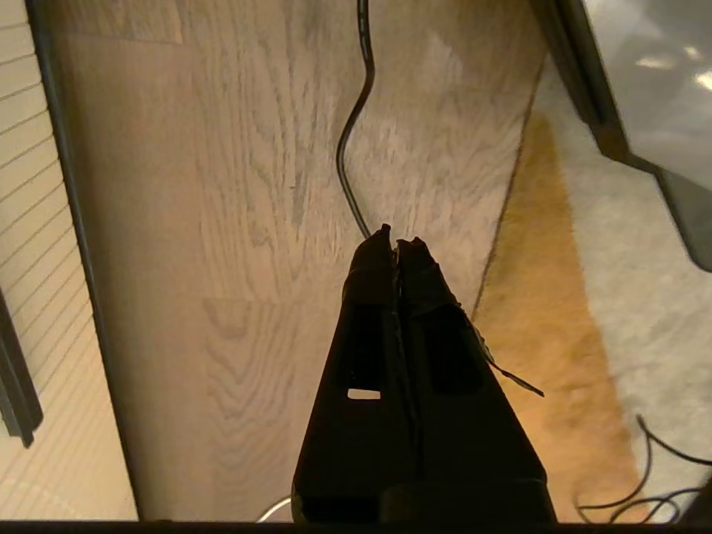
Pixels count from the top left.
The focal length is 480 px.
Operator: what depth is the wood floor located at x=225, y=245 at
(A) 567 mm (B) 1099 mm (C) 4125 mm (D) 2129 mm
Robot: (A)
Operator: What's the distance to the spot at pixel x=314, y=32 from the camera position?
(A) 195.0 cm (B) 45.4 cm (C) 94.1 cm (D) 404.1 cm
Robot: (B)
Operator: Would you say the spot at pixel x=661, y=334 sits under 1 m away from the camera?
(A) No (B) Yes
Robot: (B)
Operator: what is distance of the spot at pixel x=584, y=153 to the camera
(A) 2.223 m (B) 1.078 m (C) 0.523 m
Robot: (C)
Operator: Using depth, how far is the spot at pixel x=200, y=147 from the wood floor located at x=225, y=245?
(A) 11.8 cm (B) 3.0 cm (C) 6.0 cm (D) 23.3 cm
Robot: (A)
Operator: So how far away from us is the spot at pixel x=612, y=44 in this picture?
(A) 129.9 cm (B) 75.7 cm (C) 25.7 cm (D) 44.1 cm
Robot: (C)
